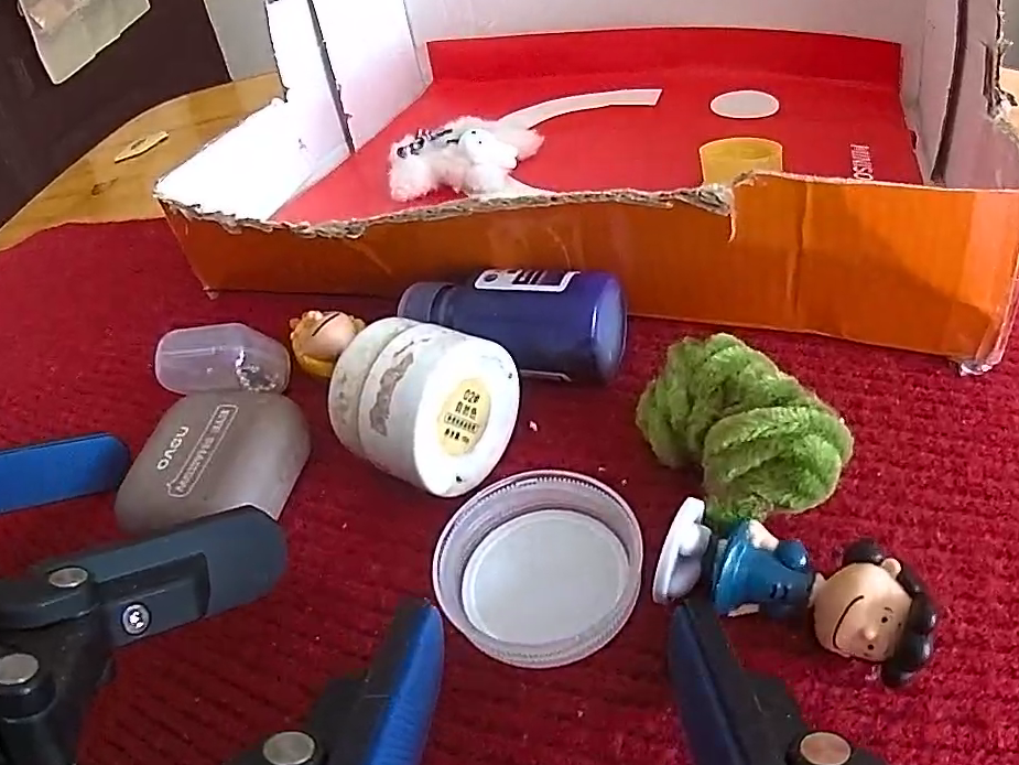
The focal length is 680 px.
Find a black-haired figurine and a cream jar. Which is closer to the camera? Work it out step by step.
Black-haired figurine: pixel (822, 598), depth: about 11.0 cm
Cream jar: pixel (423, 405), depth: about 13.4 cm
Comparison: 11.0 < 13.4
Closer: black-haired figurine
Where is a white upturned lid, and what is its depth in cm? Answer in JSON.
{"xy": [539, 575], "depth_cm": 13.5}
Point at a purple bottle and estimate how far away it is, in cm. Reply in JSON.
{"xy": [533, 316], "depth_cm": 15.9}
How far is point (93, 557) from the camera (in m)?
0.093
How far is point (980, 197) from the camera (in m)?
0.118
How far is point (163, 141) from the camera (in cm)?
44.2
